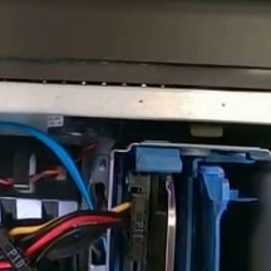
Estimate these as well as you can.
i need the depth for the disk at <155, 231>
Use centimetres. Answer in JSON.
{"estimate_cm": 18.9}
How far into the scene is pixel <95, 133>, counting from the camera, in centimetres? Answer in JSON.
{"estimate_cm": 20.0}
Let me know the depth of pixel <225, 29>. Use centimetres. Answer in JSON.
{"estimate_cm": 17.2}
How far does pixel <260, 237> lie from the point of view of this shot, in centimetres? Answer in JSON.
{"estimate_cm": 22.7}
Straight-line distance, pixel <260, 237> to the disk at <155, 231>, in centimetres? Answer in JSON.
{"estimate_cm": 6.3}
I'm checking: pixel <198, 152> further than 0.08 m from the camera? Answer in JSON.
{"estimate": true}
